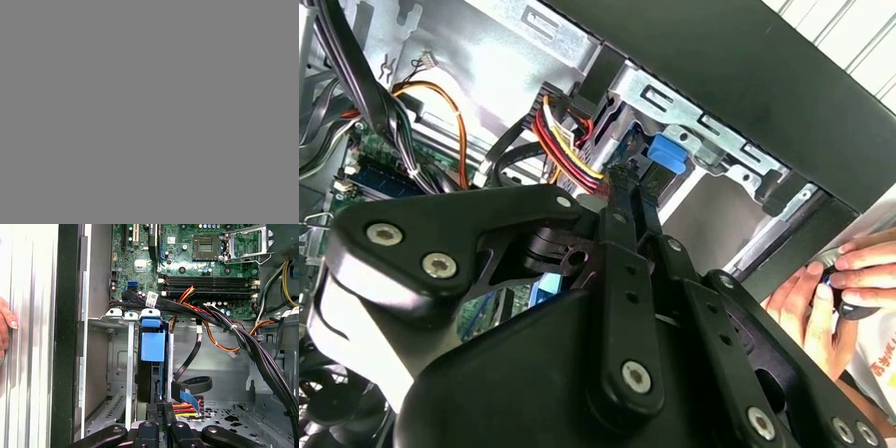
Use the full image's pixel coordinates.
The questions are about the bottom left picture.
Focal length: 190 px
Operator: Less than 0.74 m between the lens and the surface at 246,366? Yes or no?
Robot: Yes
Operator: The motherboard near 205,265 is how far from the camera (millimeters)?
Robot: 308
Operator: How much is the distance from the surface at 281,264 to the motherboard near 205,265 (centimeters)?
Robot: 12.2
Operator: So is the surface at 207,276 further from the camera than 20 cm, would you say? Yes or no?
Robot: Yes
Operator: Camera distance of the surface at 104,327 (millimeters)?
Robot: 280
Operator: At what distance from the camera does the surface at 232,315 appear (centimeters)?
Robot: 30.4
